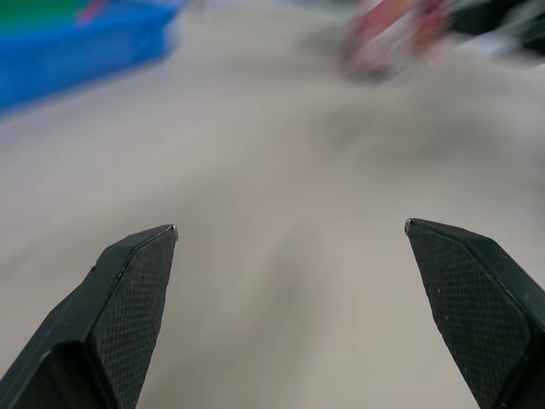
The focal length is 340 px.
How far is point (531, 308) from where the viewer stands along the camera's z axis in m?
0.06

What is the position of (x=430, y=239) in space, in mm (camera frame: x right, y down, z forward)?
(42, 9, 89)

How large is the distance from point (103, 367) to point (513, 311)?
0.07 m

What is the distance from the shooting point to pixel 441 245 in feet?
0.27

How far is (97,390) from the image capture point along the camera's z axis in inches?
2.33

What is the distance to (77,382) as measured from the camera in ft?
0.19

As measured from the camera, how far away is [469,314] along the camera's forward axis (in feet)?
0.23

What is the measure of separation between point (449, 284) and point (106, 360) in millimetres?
76

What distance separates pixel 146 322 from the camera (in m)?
0.08

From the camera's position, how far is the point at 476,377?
6.9 cm

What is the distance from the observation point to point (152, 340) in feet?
0.26

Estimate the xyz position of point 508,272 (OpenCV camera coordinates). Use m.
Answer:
(0.046, 0.013, 0.065)

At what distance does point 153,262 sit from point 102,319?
26 mm

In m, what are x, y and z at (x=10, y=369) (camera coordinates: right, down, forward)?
(-0.042, 0.026, 0.053)

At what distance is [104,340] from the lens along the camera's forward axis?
0.06 metres

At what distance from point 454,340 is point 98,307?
0.254 ft
